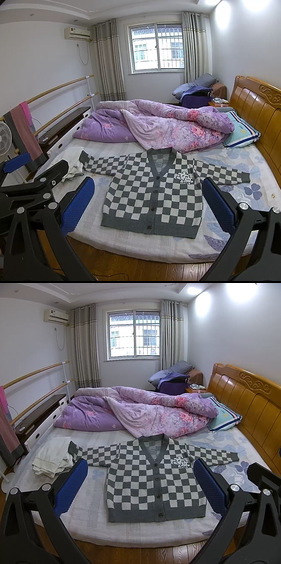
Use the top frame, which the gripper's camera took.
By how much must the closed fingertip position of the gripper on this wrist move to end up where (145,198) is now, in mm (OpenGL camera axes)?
(21, -308, -602)

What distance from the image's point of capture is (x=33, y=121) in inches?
67.77

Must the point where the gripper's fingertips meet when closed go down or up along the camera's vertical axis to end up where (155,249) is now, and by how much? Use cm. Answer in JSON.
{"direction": "down", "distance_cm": 48.7}

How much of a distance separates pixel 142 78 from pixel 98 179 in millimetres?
3114

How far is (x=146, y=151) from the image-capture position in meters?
1.088

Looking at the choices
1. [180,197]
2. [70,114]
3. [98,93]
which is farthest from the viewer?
[98,93]

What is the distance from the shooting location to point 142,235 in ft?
1.789

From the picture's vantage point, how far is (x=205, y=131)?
3.350ft

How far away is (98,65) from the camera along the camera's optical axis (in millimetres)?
3192

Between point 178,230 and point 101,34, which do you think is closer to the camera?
point 178,230

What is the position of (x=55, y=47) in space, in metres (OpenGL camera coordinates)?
(-1.780, 1.894, -1.808)

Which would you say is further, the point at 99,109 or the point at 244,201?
the point at 99,109

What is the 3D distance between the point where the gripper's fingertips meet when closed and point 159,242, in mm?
600

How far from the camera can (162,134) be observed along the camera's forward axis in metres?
1.162

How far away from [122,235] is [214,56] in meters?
3.581

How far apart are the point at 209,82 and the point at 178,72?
3.386 feet

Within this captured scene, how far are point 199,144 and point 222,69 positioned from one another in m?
2.167

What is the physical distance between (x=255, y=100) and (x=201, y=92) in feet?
4.250

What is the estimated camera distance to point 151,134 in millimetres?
1184

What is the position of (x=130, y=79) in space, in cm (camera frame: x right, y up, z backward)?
(-29.6, 168.7, -337.4)

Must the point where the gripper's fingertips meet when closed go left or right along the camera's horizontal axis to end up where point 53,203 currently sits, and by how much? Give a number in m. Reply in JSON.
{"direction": "left", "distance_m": 0.079}

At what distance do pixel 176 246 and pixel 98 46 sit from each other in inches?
161.95

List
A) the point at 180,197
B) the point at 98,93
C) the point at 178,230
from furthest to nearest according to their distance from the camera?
the point at 98,93
the point at 180,197
the point at 178,230

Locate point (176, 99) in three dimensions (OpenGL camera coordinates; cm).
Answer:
(95.0, 109.5, -337.7)

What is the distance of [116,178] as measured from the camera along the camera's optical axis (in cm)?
88.0

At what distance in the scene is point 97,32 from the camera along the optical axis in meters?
2.598

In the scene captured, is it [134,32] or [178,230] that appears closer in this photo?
[178,230]
